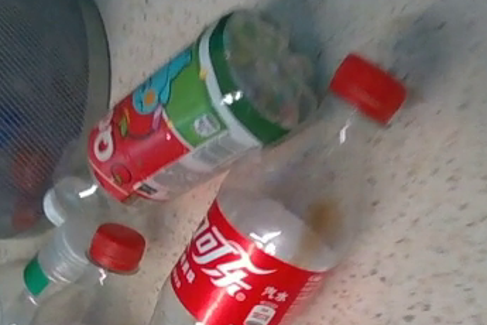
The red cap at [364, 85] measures 1.7 cm across.
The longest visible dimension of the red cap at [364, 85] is 2.8 cm.
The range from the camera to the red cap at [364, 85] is 21.7 cm.
